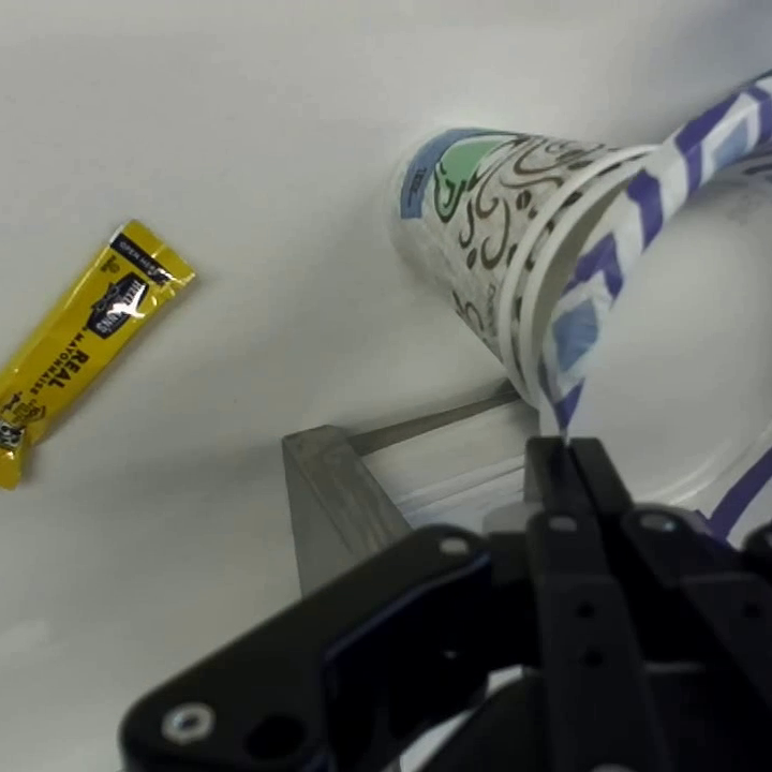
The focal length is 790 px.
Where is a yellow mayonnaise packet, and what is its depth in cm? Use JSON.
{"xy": [68, 354], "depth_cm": 27.8}
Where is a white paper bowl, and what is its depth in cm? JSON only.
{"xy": [723, 312], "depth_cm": 23.3}
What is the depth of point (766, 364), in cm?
24.3
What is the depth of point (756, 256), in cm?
22.3
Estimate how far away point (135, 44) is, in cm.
24.8
